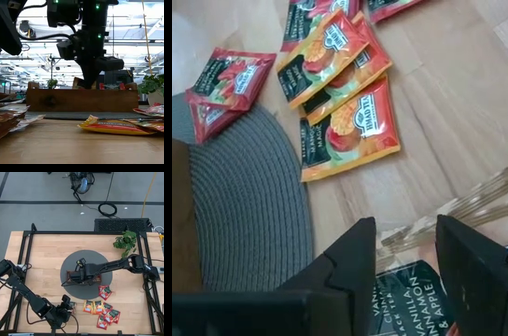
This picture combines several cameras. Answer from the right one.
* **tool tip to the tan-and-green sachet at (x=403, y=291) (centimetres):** 7.3
